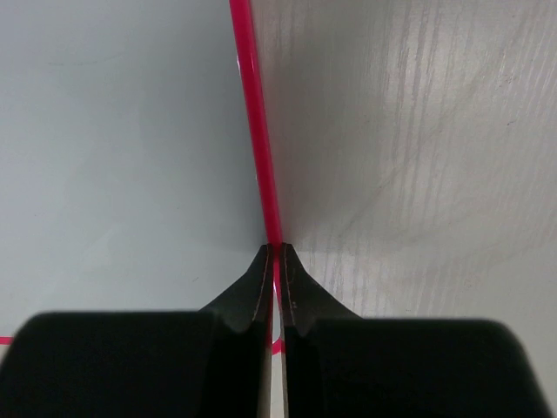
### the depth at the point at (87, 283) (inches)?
7.2 in

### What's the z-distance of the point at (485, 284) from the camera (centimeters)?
14.7 cm

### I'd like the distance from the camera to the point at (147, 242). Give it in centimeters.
16.3 cm

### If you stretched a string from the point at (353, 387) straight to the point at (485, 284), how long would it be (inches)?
5.7 in

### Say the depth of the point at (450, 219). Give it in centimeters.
13.5 cm

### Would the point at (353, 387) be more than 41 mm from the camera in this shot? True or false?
false

